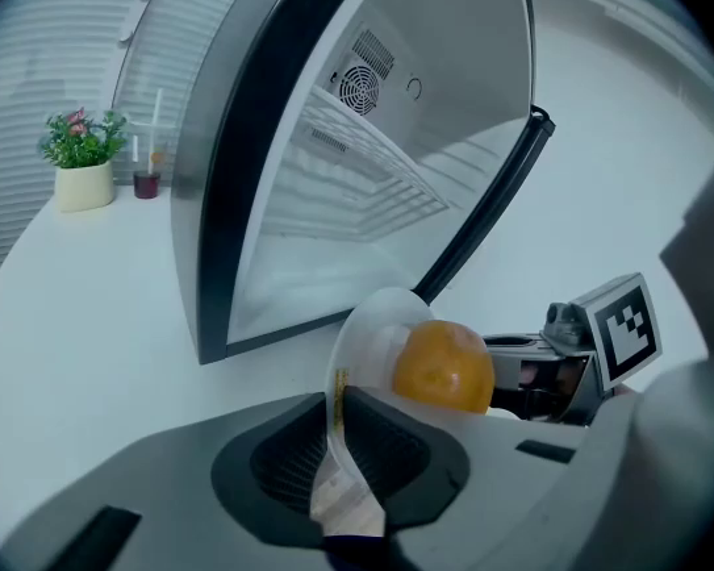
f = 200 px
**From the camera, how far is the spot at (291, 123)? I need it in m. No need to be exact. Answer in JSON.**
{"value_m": 0.07}

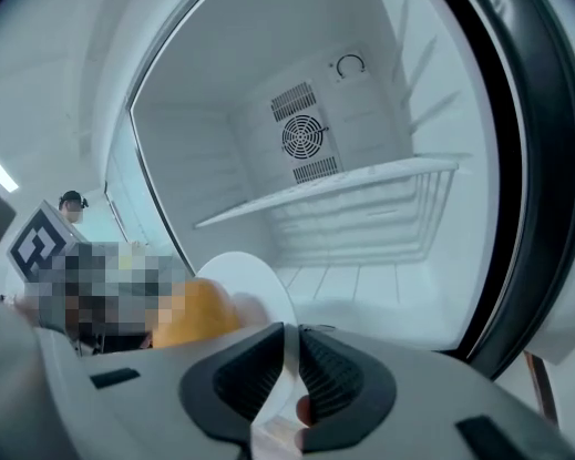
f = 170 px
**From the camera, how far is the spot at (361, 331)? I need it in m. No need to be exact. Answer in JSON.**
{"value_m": 0.17}

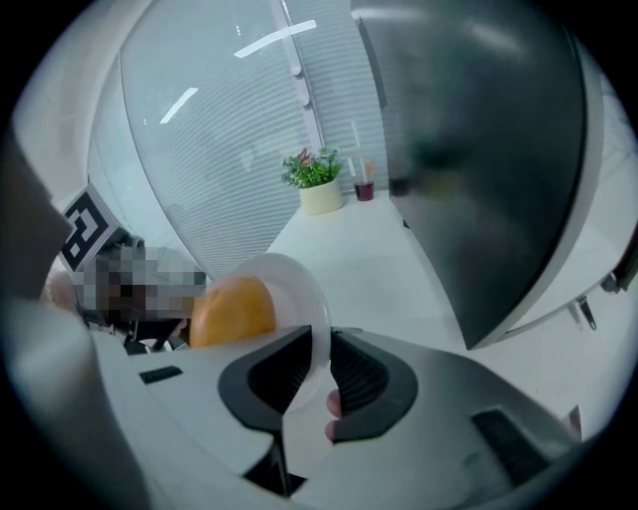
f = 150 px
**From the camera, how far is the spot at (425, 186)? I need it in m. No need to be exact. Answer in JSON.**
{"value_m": 0.14}

